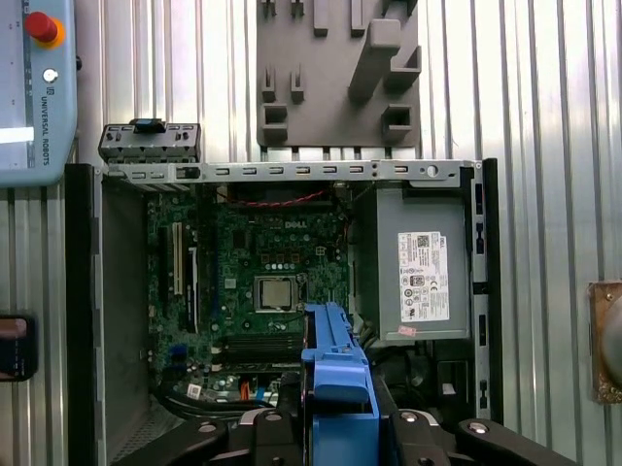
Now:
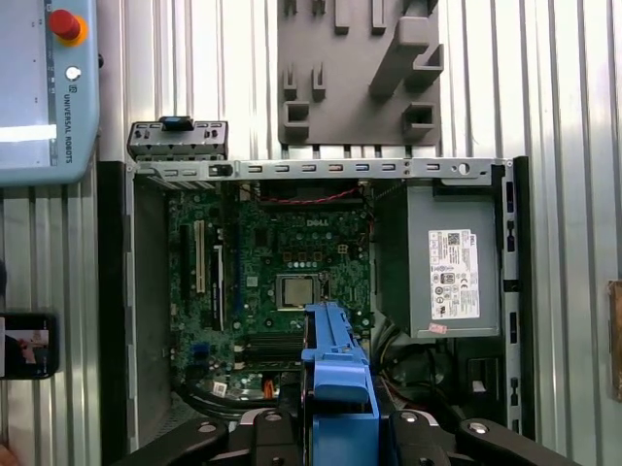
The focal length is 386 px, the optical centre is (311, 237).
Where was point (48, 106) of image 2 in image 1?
[25, 108]
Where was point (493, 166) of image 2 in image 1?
[461, 168]
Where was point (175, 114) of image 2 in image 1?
[153, 116]
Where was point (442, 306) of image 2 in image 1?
[412, 308]
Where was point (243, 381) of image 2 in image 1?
[221, 382]
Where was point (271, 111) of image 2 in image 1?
[250, 113]
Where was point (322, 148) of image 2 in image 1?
[301, 149]
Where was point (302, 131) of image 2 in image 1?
[280, 133]
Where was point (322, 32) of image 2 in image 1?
[301, 34]
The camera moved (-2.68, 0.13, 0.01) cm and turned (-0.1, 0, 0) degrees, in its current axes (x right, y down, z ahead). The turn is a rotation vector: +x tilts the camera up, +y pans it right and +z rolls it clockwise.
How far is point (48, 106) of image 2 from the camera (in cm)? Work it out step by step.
Match in image 1: (25, 108)
Lens distortion: small
Without the rotation = (25, 108) rotated by (0.1, 0, 0) degrees = (25, 107)
Disparity in x = 25 - 48 = -23 px
Pixels from centre = 25 - 311 = -286 px
Depth = (focal length × move right - pixels from centre × move ahead) / disparity = (386 × (-2.68) - (-286) × 0.01) / (-23) = (-1034.48 - (-2.86)) / (-23) = -1031.62 / (-23) = 44.9 cm
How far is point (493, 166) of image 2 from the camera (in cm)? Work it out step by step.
Match in image 1: (461, 168)
Lens distortion: small
Without the rotation = (461, 168) rotated by (0.1, 0, 0) degrees = (461, 167)
Disparity in x = 461 - 493 = -32 px
Pixels from centre = 461 - 311 = 150 px
Depth = (focal length × move right - pixels from centre × move ahead) / disparity = (386 × (-2.68) - 150 × 0.01) / (-32) = (-1034.48 - 1.5) / (-32) = -1035.98 / (-32) = 32.4 cm
